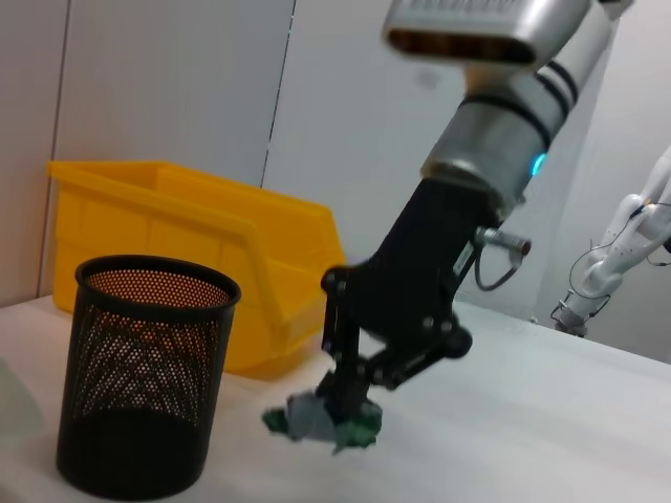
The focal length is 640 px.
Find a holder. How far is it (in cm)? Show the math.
Pixel: (143, 372)
Opposite edges: (66, 370), (218, 387)
Size in the image = √((218 − 66)² + (387 − 370)²) = 153 px
Actual size ≈ 7.6 cm
Distance = focal length × actual size ÷ size in the image = 640 × 7.6 ÷ 153 = 31.8 cm
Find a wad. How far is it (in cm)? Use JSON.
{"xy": [320, 419], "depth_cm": 33.0}
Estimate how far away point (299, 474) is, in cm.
37.2
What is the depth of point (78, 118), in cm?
53.7
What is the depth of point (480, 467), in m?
0.424
